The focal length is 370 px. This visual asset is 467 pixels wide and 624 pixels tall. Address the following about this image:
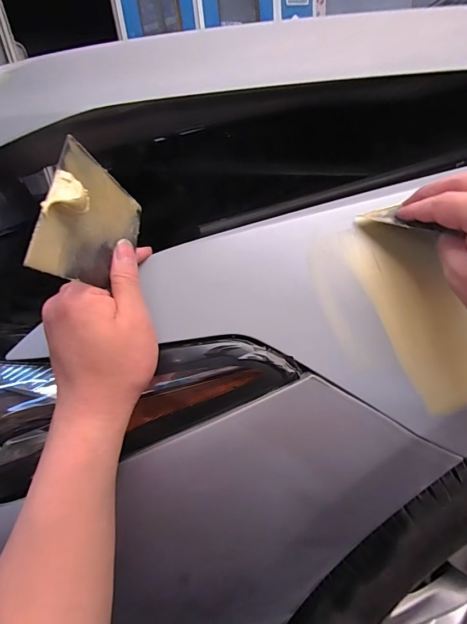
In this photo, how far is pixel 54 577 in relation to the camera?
206mm

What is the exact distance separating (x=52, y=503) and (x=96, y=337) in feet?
0.325

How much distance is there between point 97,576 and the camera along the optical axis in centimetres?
22.7

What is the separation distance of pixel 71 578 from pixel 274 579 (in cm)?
19.8

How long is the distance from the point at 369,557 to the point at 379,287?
29.6cm

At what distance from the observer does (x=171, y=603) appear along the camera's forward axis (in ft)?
1.063

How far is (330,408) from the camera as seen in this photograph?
0.933 feet

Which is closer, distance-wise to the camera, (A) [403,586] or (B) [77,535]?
(B) [77,535]

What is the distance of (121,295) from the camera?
0.798 feet

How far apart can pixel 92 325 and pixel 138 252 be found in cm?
9.0

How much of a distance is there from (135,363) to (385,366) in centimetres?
18.6

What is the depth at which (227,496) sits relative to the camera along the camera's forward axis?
0.982 feet

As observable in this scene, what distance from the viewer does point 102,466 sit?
0.233 m

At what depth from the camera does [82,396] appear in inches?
9.00

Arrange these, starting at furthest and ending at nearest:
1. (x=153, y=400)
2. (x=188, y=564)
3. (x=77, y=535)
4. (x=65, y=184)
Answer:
(x=188, y=564) > (x=153, y=400) > (x=77, y=535) > (x=65, y=184)

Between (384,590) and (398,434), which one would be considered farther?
(384,590)

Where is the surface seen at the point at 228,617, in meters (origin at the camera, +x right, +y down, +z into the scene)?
(-0.004, 0.285, 0.345)

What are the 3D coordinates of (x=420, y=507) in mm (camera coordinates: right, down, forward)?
(192, 201, 378)

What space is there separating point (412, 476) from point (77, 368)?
27.3 centimetres

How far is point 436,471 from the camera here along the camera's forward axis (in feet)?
1.005

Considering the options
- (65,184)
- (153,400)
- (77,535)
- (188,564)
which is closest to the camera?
(65,184)

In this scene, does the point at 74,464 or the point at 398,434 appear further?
the point at 398,434

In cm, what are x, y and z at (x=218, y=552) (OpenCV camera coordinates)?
(-1.3, 20.3, 31.2)
